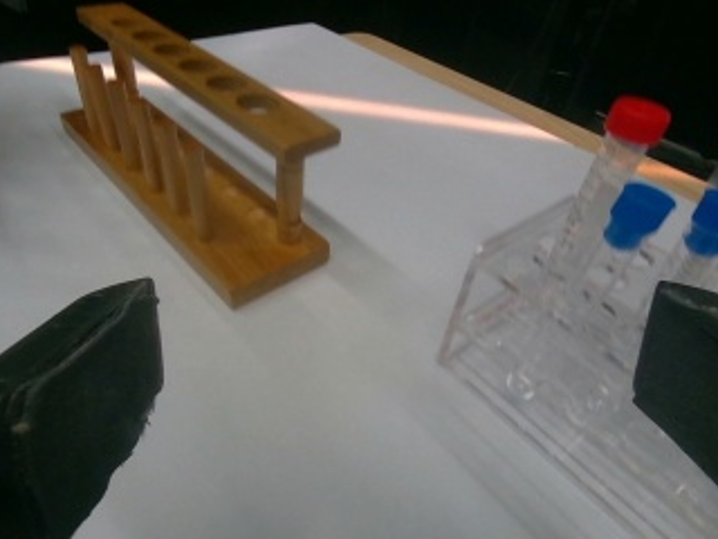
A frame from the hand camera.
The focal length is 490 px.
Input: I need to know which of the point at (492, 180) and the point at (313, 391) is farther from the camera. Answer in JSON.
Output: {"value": "point at (492, 180)"}
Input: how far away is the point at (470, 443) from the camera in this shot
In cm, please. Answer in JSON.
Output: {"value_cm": 21.4}
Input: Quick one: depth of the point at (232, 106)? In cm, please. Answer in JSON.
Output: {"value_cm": 24.5}
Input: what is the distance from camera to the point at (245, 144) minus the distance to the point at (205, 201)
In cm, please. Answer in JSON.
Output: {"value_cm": 13.3}
